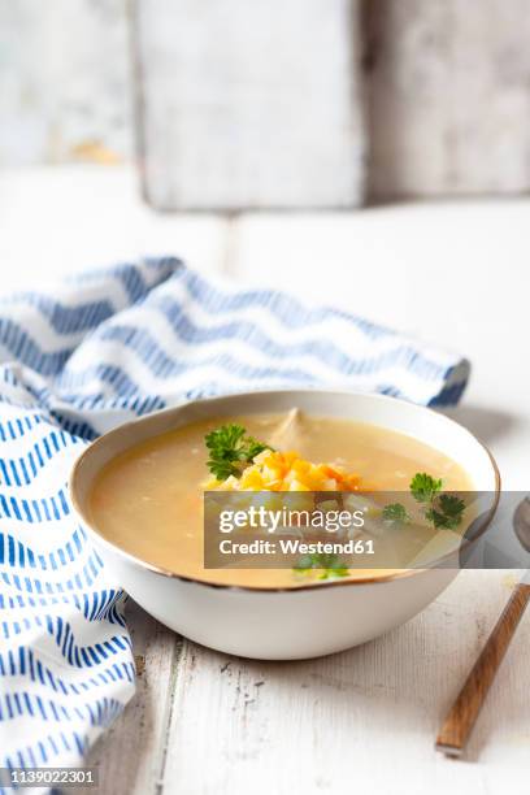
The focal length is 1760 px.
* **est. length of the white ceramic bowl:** 158 millimeters
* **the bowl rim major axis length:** 167 millimeters
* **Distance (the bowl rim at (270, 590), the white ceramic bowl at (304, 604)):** 16 millimeters
